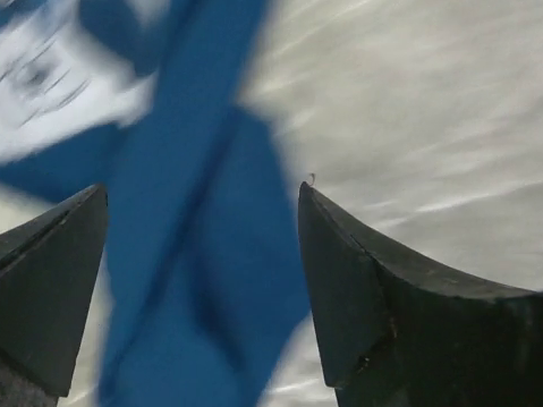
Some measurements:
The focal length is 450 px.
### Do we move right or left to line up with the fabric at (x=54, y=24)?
left

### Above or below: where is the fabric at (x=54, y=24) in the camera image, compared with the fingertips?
above

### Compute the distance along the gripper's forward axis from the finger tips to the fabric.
0.143 metres

